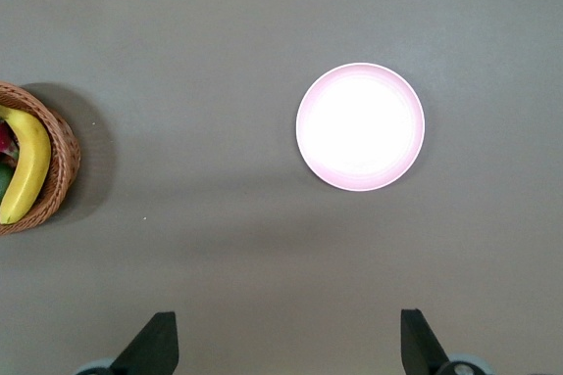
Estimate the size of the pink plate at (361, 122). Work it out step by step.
Actual size ~ 19.5 cm
Edge pixels: (296, 126), (424, 126)
Size in pixels = 424 - 296 = 128 px
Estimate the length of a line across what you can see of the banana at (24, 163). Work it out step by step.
Actual size ~ 17.0 cm
Edge pixels: (24, 112), (24, 215)
Size in pixels = 215 - 112 = 103 px
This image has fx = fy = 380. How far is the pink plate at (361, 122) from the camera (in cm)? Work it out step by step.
Depth = focal length * actual size / size in pixels = 380 * 19.5 / 128 = 57.9 cm
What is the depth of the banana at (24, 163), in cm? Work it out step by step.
Depth = focal length * actual size / size in pixels = 380 * 17.0 / 103 = 62.7 cm
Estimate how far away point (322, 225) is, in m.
0.638
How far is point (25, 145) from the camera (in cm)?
60.2
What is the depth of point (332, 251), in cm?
64.2
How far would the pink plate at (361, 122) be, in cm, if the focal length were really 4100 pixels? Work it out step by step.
Depth = focal length * actual size / size in pixels = 4100 * 19.5 / 128 = 624.6 cm
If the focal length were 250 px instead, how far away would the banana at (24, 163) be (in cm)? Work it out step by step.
Depth = focal length * actual size / size in pixels = 250 * 17.0 / 103 = 41.3 cm
